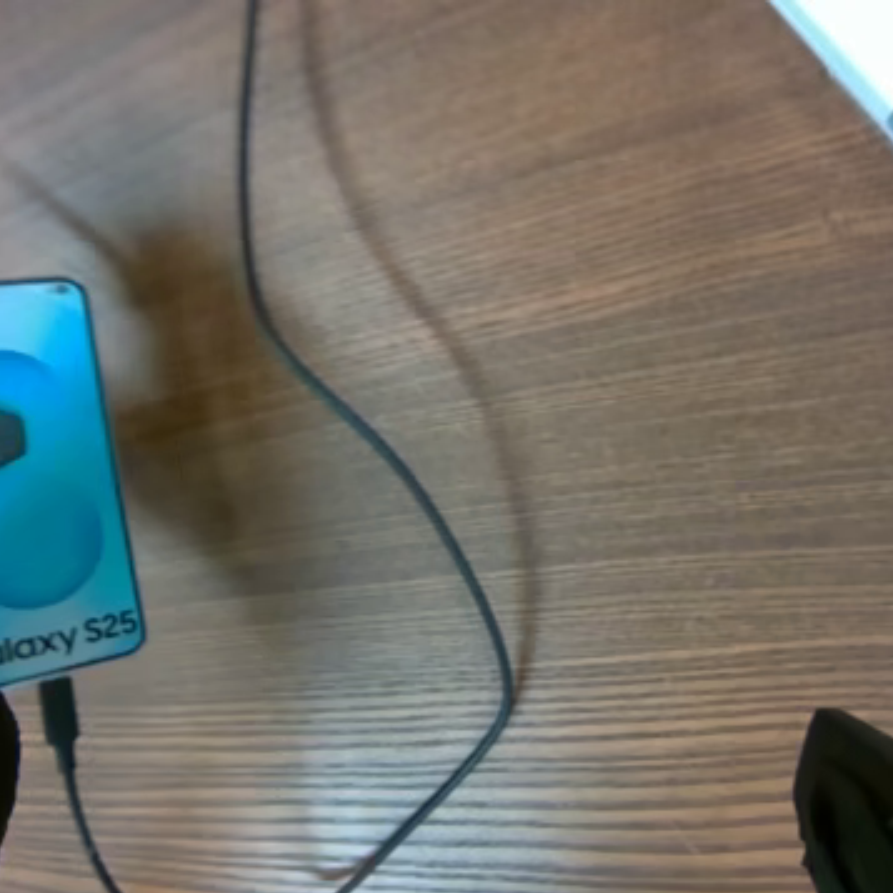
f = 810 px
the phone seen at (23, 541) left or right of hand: left
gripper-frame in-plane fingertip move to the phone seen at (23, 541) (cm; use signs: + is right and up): (-13.6, -7.7)
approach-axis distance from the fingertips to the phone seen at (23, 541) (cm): 17.3
